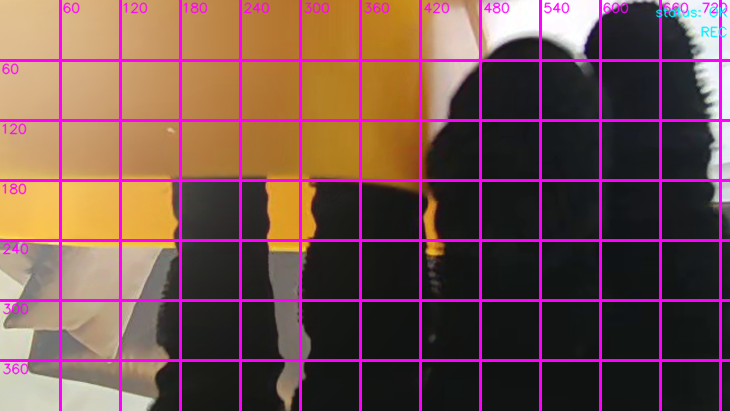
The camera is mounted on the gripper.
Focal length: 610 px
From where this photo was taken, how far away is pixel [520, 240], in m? 0.068
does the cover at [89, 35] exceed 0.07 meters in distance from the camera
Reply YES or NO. YES
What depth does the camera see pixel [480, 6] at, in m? 0.156
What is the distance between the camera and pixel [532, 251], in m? 0.068
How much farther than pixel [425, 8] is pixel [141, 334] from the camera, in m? 0.493
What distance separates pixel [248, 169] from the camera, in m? 0.083
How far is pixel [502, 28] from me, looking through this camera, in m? 0.167
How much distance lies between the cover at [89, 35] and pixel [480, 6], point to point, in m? 0.098
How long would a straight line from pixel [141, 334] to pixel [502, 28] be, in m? 0.526
